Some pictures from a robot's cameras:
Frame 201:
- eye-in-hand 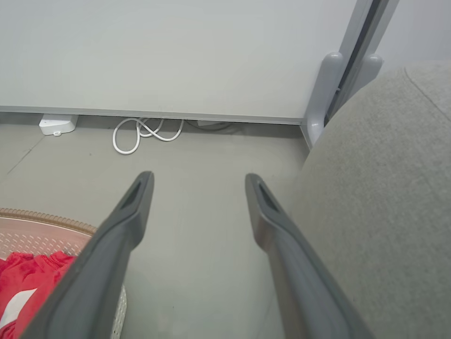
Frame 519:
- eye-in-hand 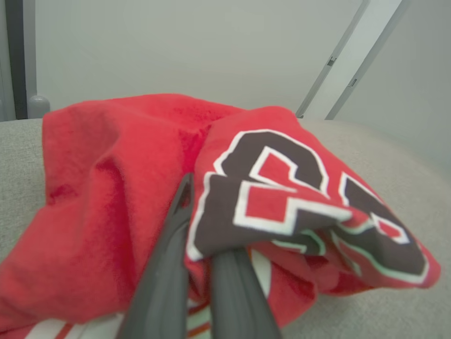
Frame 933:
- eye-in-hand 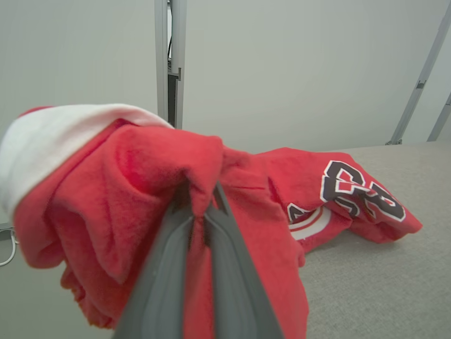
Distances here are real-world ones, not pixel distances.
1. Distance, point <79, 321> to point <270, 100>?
83.2 cm
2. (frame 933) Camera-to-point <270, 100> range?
80.7 cm
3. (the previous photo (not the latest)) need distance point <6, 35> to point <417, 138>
121.7 cm
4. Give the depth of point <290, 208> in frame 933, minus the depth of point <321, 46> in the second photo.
-72.3 cm
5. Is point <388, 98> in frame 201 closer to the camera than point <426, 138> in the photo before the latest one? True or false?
true
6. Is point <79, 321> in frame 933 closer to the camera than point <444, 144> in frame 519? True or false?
true
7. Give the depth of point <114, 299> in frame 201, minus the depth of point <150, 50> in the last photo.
-50.7 cm
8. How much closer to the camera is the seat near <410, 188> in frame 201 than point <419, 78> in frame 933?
93.8 cm
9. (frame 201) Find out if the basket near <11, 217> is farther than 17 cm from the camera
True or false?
true
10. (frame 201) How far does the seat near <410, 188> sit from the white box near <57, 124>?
78.2 cm
